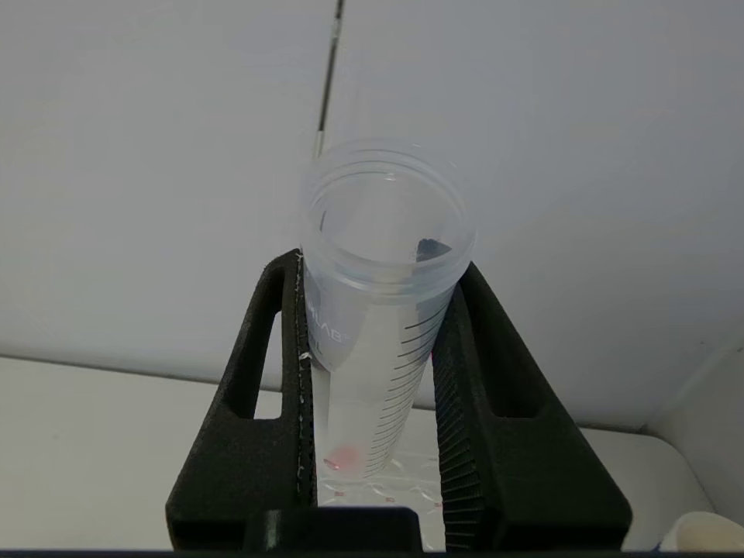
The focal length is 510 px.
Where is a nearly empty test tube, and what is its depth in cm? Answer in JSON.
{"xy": [380, 310], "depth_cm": 7.4}
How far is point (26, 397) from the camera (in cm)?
45.6
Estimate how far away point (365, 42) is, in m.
0.30
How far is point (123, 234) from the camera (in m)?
0.40
